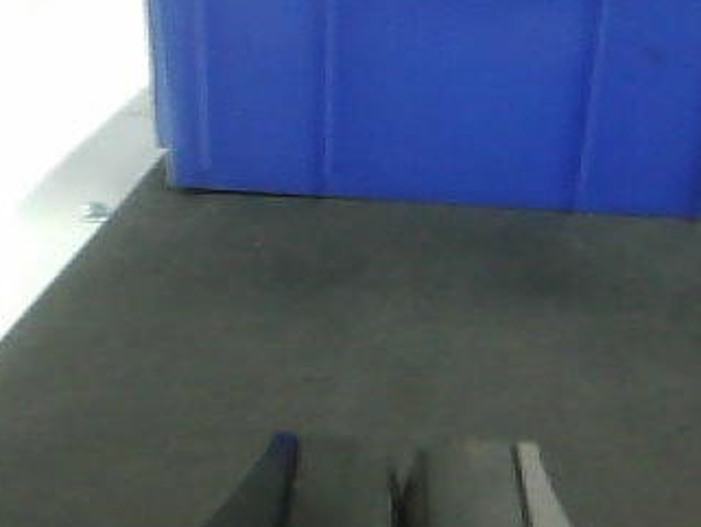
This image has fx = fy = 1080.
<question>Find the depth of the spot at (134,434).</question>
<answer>about 0.369 m</answer>
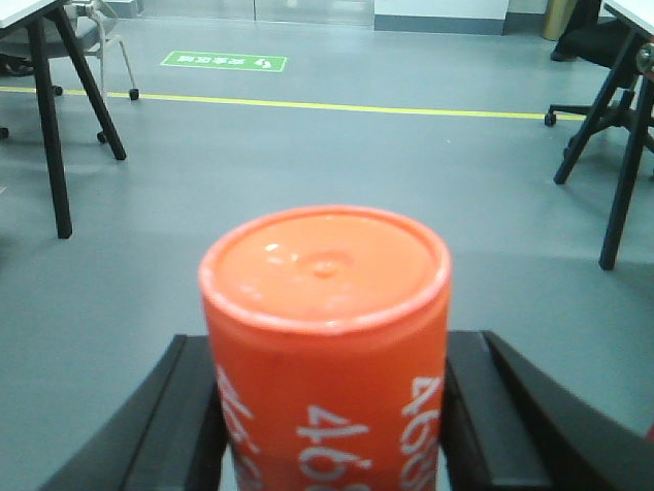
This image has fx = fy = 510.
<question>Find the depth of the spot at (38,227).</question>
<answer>about 1.774 m</answer>
